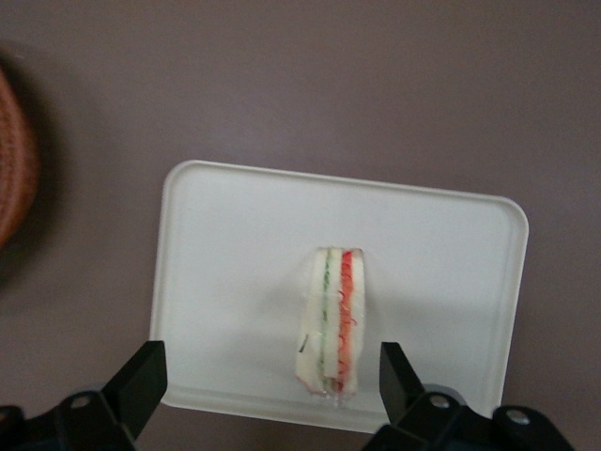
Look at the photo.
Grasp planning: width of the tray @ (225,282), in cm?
27.0 cm.

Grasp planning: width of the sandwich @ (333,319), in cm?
6.3 cm.

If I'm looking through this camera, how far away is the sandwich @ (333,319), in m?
0.361 m.

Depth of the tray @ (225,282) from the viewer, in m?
0.390 m.

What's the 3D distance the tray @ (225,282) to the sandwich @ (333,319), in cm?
12.1 cm.

